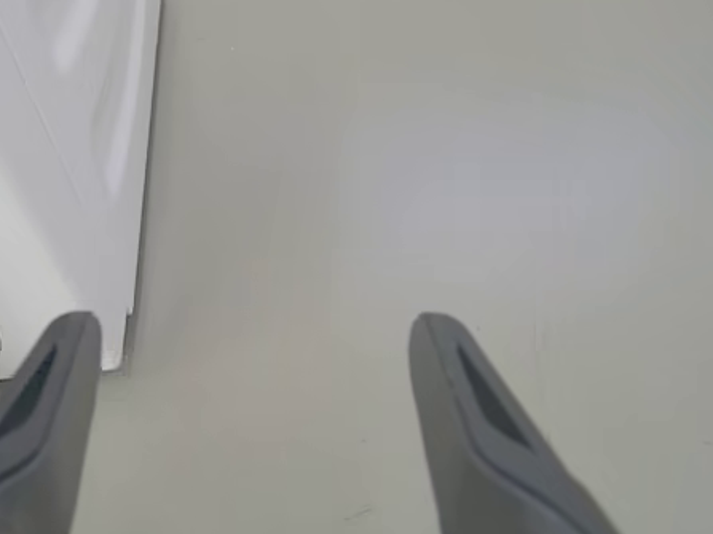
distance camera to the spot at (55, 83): 34.9 centimetres
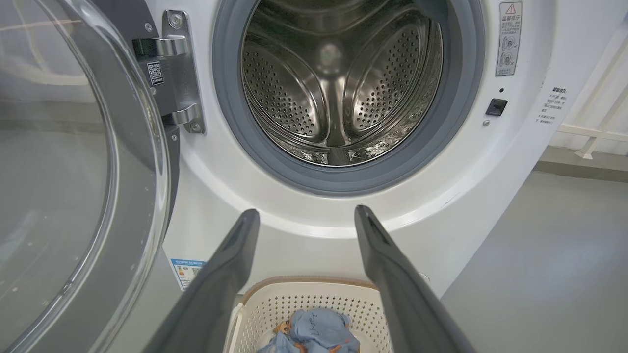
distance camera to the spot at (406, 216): 40.2 centimetres
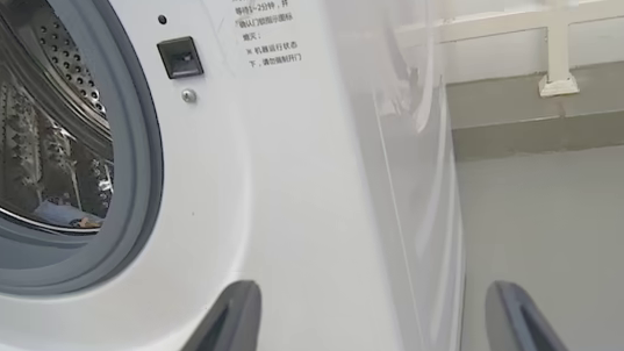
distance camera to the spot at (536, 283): 73.9 centimetres
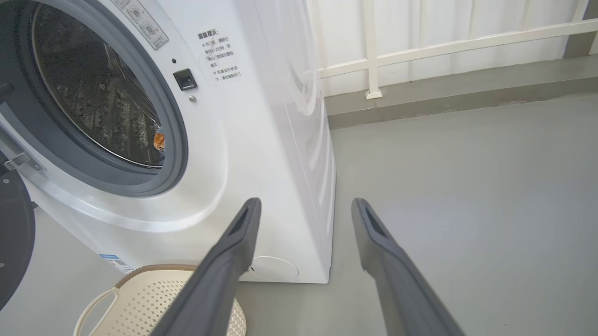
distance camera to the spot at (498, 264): 43.2 centimetres
